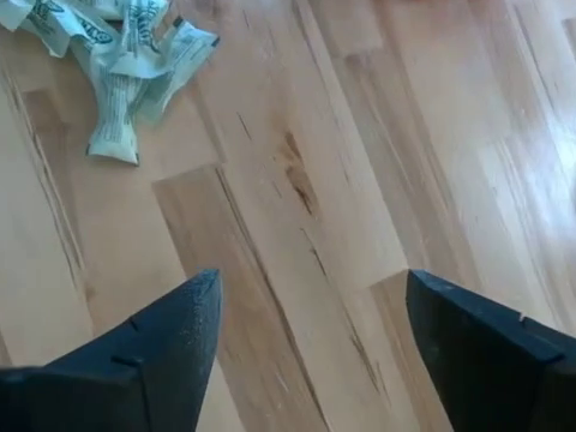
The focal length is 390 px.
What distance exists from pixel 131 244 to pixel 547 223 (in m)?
0.293

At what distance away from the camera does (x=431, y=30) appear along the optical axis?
0.923 feet

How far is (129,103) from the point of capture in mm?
196

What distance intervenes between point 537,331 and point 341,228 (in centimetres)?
17.1

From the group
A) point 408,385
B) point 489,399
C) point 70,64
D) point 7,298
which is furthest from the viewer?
point 408,385

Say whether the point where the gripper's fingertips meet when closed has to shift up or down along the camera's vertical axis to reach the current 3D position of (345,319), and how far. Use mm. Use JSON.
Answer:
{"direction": "down", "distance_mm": 43}

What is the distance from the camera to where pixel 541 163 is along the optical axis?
0.300 meters

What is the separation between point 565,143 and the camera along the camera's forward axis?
311 millimetres

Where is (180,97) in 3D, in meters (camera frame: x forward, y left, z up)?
(0.218, 0.060, 0.066)

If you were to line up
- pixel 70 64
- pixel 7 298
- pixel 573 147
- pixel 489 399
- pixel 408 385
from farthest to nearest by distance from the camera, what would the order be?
pixel 573 147 → pixel 408 385 → pixel 70 64 → pixel 7 298 → pixel 489 399

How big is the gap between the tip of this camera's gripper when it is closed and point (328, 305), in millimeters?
127

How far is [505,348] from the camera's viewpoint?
0.067m

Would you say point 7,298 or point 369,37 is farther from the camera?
point 369,37

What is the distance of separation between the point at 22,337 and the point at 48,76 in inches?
5.15

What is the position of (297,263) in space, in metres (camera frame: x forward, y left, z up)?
(0.228, -0.005, -0.028)

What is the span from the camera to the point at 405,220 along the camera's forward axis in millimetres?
255

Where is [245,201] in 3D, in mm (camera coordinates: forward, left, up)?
(222, 24, 9)

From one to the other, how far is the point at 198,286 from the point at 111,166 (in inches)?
5.38

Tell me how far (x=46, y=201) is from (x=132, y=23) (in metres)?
0.102

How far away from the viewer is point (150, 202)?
0.206 meters

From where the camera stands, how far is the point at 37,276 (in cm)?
18.5

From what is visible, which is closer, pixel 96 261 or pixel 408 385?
pixel 96 261

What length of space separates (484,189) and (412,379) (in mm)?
142

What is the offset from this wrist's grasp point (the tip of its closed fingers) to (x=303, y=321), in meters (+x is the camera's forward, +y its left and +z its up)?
(0.116, 0.000, -0.042)

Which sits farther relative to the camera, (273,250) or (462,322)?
(273,250)

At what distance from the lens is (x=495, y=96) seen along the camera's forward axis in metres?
0.293

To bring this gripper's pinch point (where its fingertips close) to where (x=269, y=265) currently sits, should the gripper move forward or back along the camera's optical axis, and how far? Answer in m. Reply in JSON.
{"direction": "forward", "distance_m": 0.113}
